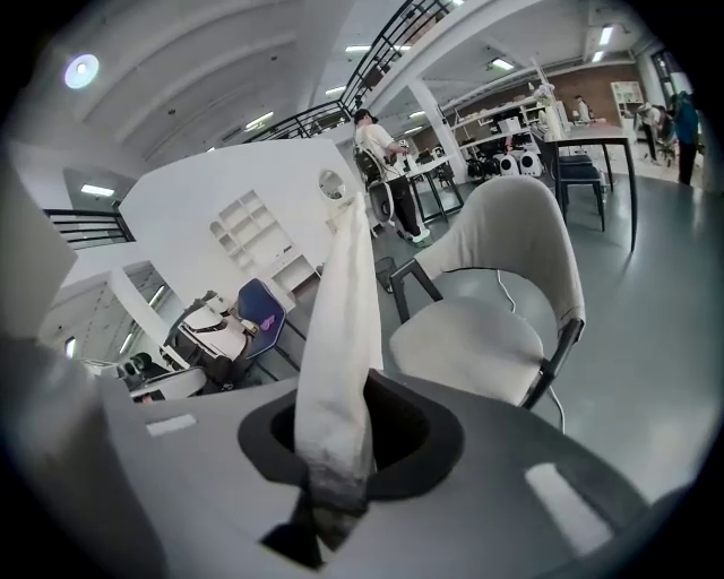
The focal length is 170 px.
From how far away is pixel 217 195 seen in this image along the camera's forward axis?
2032 mm

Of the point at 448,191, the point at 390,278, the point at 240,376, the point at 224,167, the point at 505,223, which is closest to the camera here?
the point at 505,223

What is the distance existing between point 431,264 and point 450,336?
0.248 m

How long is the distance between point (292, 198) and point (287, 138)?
9.642 ft

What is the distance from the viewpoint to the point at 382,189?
1657 millimetres

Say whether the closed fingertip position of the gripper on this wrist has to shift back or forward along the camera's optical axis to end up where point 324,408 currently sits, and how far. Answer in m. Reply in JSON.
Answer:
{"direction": "back", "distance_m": 0.036}

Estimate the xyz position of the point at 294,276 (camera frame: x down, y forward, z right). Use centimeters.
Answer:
(-16.0, 294.3, -115.6)

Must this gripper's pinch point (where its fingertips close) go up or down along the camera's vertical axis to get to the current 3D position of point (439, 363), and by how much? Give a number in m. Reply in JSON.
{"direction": "down", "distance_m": 0.163}

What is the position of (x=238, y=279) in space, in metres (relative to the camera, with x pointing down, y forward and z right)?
(-0.092, 2.498, -2.018)

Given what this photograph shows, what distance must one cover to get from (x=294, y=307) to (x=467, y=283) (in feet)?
7.799

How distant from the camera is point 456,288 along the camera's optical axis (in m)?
1.148

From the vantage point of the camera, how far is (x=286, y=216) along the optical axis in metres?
2.621

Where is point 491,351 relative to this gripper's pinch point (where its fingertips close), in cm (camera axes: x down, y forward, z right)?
(11.6, 25.2, 34.7)

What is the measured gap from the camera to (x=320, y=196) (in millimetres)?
2811

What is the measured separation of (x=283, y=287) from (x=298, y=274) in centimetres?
35.5

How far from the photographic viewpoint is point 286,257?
8.114 ft

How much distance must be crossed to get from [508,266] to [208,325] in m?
2.588

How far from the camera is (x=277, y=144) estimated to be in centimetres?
224.4

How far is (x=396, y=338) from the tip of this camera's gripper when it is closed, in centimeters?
50.6

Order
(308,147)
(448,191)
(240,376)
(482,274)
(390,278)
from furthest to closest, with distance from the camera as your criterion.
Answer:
(448,191)
(308,147)
(240,376)
(482,274)
(390,278)

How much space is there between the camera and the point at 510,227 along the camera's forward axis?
13.81 inches

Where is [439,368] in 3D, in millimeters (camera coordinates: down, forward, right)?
(224, 409, 217)

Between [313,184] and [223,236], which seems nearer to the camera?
[223,236]

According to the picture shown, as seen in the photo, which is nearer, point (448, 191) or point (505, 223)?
point (505, 223)

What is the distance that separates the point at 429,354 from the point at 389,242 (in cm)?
225.6

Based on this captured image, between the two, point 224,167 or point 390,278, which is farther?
point 224,167

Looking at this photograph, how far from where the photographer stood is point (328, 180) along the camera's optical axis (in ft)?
9.222
